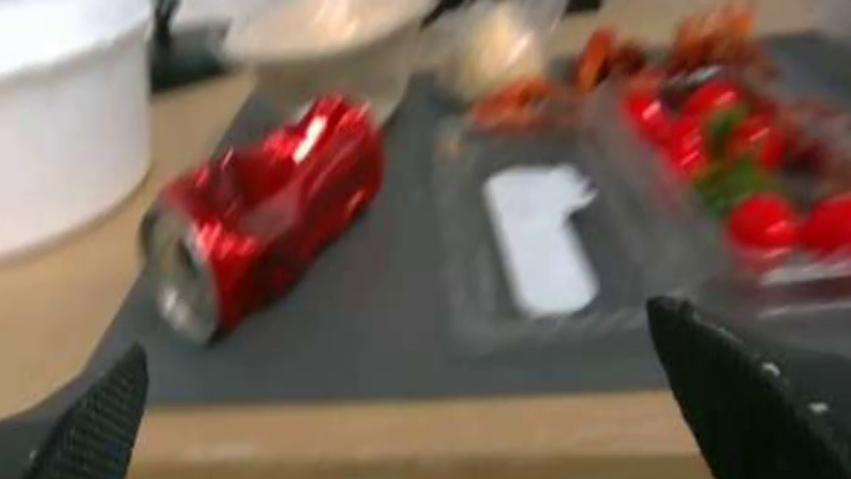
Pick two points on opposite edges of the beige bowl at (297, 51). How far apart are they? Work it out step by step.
Actual size ~ 14.4 cm
Endpoints: (224, 51), (416, 51)
Size in the image = 416 - 224 = 192 px
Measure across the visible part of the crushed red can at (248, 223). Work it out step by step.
Actual size ~ 14.3 cm
Endpoints: (151, 289), (379, 135)
Size in the image = sqrt((379 - 151)**2 + (289 - 135)**2) = 275 px
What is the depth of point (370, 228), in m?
0.364
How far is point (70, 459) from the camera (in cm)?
9.0
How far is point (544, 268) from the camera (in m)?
0.297
